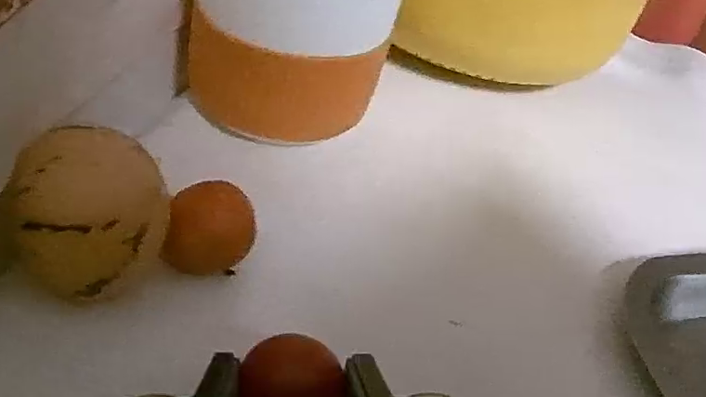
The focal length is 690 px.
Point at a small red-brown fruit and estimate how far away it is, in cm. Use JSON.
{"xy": [290, 396], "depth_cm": 15.3}
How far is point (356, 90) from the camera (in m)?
0.27
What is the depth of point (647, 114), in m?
0.36
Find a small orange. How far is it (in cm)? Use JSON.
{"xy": [208, 228], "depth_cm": 20.0}
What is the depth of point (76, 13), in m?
0.18
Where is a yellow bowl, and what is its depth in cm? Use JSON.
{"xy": [525, 6], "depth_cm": 28.2}
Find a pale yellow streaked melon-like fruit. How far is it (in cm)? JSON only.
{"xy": [87, 213], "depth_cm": 17.1}
